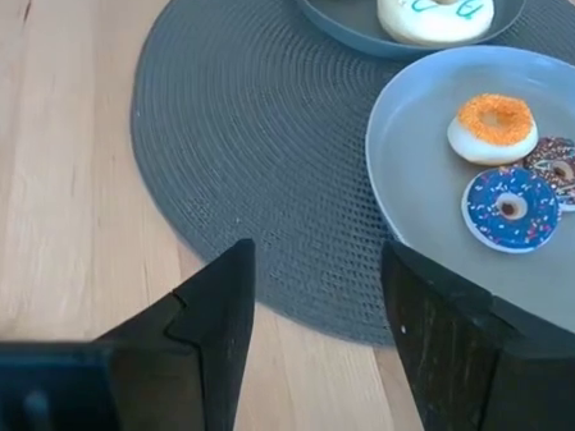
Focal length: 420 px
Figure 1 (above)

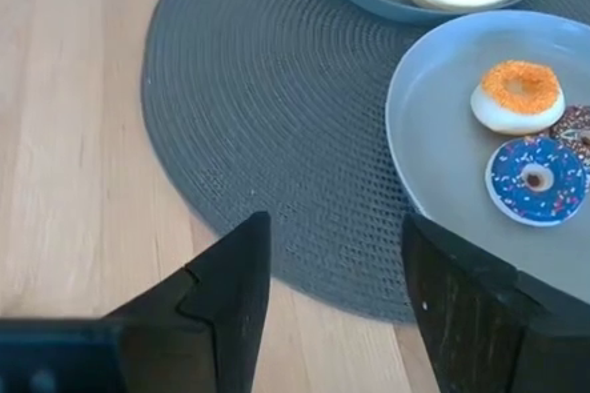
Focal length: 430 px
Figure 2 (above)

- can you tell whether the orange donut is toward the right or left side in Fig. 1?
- Right
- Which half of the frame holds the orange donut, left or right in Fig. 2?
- Right
